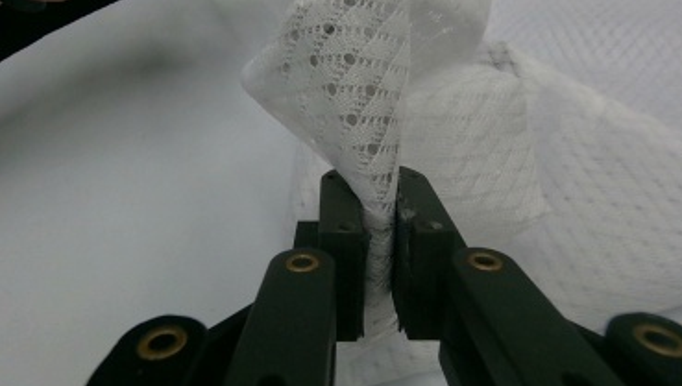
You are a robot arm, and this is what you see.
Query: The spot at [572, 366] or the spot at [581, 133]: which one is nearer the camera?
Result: The spot at [572, 366]
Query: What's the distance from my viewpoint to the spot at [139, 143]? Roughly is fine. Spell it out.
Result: Two hundred fifty-four millimetres
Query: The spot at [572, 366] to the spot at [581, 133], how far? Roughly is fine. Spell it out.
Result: One hundred forty-nine millimetres
